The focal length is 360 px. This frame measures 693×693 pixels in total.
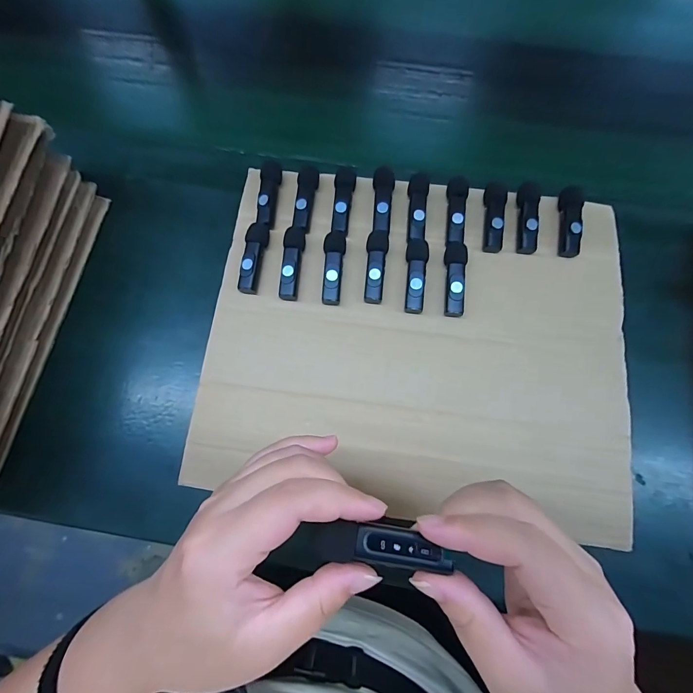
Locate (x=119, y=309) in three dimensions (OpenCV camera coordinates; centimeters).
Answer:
(-23.2, -3.8, 37.0)

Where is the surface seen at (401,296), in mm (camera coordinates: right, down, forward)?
(48, -43, 316)

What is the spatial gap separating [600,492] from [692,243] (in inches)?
11.44

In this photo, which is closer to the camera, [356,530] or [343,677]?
[356,530]

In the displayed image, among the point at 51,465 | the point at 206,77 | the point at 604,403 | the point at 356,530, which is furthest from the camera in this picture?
the point at 206,77

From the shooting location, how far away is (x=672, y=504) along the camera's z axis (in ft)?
1.024

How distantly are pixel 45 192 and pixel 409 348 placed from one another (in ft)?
1.165

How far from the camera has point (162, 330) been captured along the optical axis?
36.2 cm

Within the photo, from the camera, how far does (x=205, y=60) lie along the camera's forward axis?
662 millimetres

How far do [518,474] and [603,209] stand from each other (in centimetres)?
24.9

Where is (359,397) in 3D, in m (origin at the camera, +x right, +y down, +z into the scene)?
(0.011, 0.043, 0.302)

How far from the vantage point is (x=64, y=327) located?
0.366 m

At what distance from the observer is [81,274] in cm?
37.6

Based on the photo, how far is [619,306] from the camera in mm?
312

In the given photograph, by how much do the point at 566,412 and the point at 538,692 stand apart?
0.630 ft

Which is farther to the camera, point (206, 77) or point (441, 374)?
point (206, 77)

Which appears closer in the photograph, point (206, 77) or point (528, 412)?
point (528, 412)

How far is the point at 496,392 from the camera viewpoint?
29.9 cm

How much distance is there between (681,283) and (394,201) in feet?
1.005

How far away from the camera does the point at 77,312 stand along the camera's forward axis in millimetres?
371

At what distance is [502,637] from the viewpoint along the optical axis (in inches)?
6.10

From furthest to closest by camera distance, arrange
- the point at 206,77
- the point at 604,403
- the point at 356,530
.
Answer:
the point at 206,77 > the point at 604,403 > the point at 356,530

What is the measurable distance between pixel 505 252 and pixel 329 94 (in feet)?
1.847
